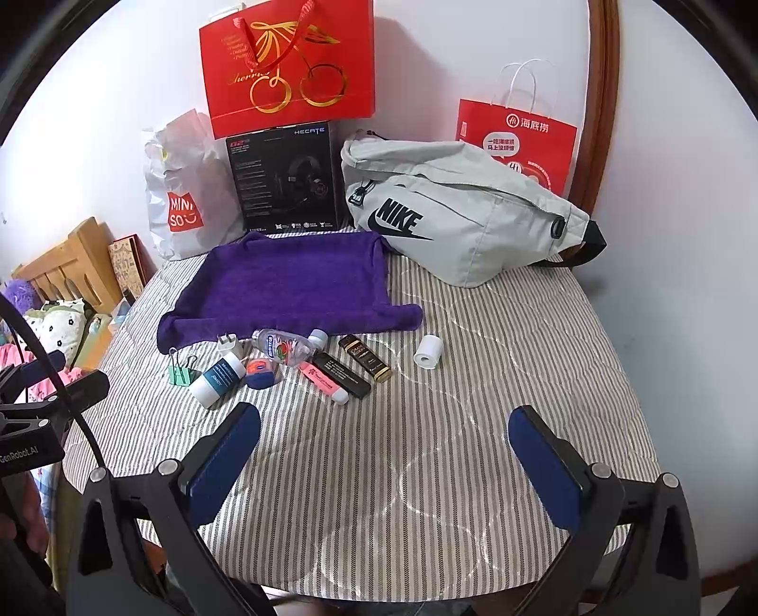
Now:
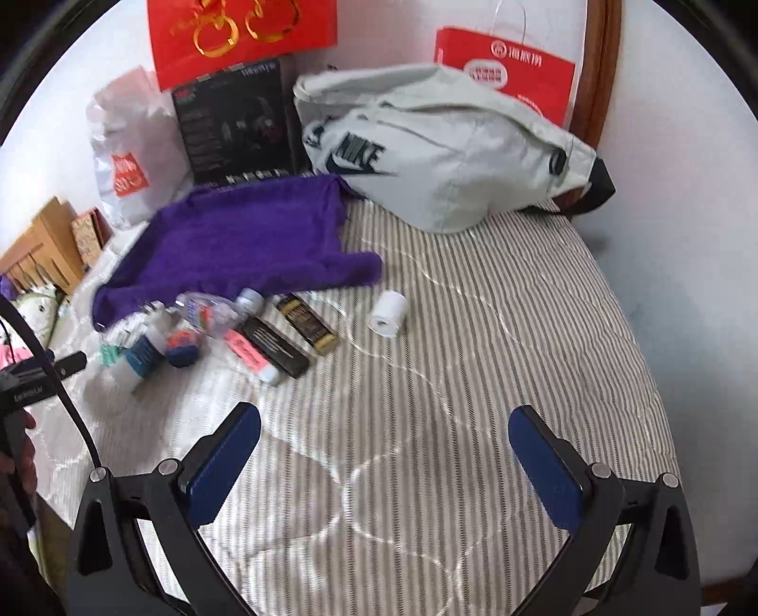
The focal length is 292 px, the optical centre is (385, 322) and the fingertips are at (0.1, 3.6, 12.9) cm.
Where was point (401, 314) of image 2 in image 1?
[438, 352]
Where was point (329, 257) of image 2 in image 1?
[381, 307]
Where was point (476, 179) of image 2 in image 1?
[494, 247]
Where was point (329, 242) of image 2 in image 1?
[379, 294]
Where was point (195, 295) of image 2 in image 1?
[272, 332]
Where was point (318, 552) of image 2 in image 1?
[380, 526]
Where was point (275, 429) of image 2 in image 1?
[347, 435]
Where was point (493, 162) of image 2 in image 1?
[507, 233]
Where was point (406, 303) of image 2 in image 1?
[441, 343]
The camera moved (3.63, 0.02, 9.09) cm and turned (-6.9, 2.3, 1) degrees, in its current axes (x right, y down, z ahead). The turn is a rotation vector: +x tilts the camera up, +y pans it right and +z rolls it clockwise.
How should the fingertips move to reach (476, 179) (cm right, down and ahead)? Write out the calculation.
Match in image 1: (494, 247)
Lens distortion: too large to triangulate
Depth by eye ≈ 27.5 cm
Right of the camera ≈ 9.8 cm
Down from the camera ≈ -15.3 cm
Offset = (right, down, depth) − fingertips = (9.8, -15.3, 27.5) − (0.1, 3.6, 12.9) = (9.7, -18.9, 14.6) cm
If I closed now, would that point be between the fingertips? no
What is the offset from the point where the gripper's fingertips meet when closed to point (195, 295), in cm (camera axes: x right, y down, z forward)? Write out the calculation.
Match in image 1: (272, 332)
Lens distortion: too large to triangulate
Depth by eye ≈ 24.3 cm
Right of the camera ≈ -18.8 cm
Down from the camera ≈ -2.6 cm
Offset = (right, down, depth) − fingertips = (-18.8, -2.6, 24.3) − (0.1, 3.6, 12.9) = (-18.9, -6.2, 11.4) cm
If I closed now, would that point be between the fingertips? no
